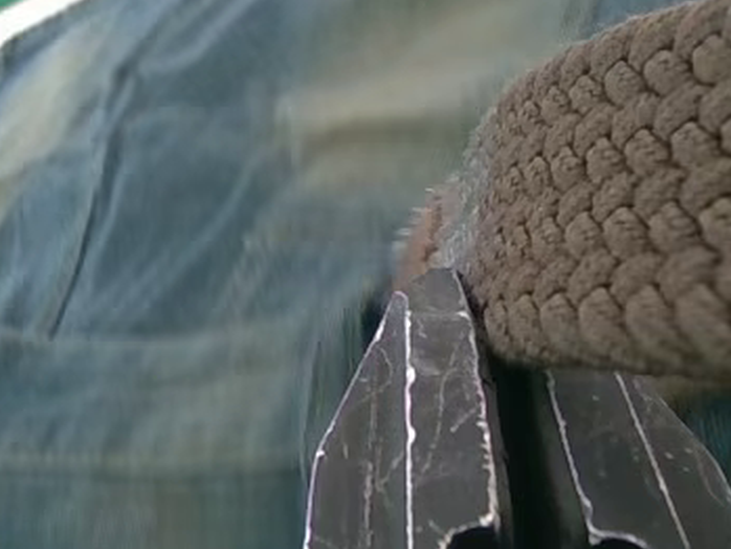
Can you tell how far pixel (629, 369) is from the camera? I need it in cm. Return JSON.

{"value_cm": 6.1}

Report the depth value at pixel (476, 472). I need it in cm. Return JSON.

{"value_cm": 6.1}

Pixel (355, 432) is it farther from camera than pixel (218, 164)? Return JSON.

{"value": false}

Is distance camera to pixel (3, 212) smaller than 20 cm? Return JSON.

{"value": false}

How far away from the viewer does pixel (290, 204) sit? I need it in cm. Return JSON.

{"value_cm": 24.5}

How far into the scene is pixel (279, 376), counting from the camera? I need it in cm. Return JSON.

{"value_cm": 20.1}

